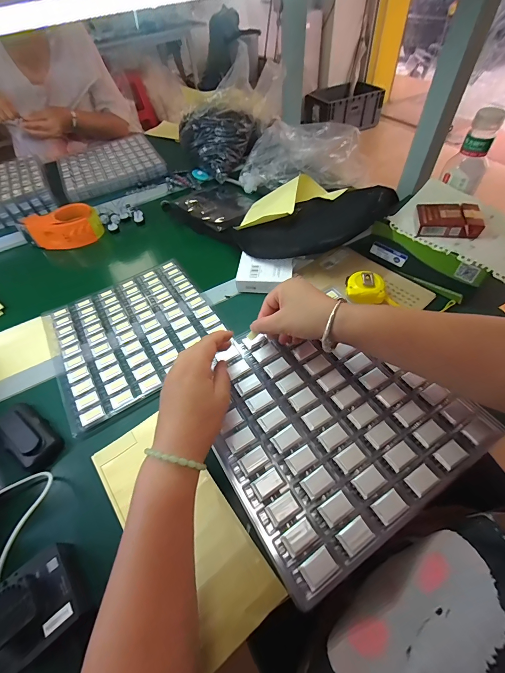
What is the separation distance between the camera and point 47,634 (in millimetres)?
275

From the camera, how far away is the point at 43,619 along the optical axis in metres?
0.280

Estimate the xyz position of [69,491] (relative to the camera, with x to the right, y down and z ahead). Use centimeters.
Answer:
(-22.9, 19.4, 37.9)

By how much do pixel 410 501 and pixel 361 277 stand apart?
334 mm

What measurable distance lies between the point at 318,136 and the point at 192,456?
65.1cm

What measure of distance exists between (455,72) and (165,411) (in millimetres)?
626

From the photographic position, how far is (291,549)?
27.3 centimetres

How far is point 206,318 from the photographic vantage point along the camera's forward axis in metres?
0.508

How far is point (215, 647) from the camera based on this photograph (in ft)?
0.907

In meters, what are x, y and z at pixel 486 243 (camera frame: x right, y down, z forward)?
(0.356, -0.142, 0.460)

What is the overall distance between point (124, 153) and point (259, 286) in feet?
2.181

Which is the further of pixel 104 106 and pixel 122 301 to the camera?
pixel 104 106

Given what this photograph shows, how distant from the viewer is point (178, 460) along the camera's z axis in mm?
255

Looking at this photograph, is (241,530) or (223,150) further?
(223,150)

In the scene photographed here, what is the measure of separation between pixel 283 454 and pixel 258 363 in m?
0.116

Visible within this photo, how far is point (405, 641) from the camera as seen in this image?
0.723ft

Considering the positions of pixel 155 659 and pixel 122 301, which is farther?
pixel 122 301

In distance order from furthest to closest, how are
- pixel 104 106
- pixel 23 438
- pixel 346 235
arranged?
pixel 104 106 > pixel 346 235 > pixel 23 438

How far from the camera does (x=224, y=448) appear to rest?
0.328 meters

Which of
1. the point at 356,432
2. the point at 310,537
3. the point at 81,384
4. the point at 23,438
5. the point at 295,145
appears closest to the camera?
the point at 310,537

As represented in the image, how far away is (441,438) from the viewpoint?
314mm

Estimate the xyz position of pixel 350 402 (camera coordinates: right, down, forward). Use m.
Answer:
(0.113, 0.076, 0.348)

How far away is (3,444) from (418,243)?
0.664 metres
